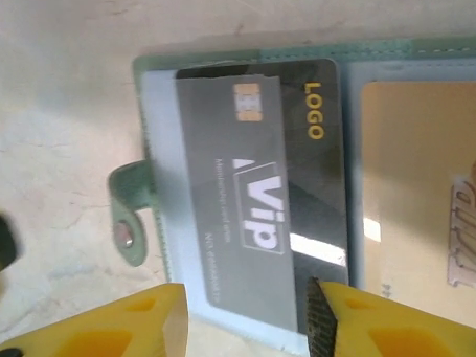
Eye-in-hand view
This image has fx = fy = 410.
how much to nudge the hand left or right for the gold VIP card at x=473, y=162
Roughly 50 mm to the right.
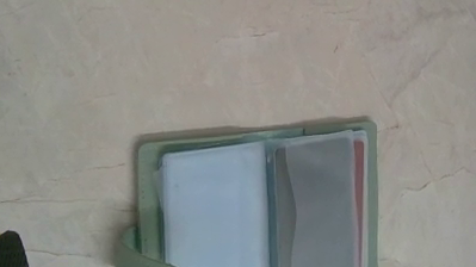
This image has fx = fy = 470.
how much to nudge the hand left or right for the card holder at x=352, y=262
Roughly 62 mm to the right.
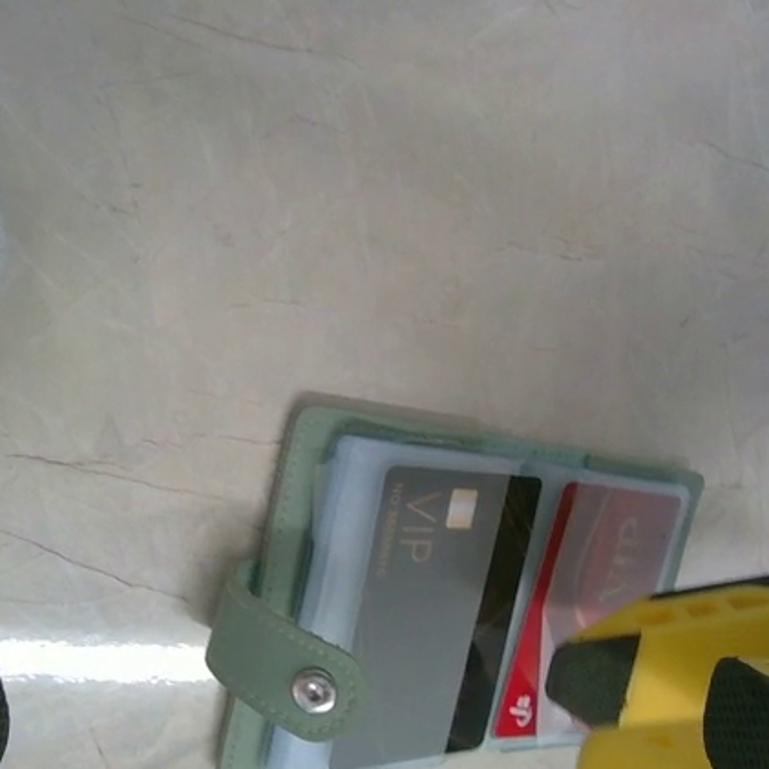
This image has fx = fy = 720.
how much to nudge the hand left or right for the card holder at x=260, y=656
Roughly 20 mm to the left.
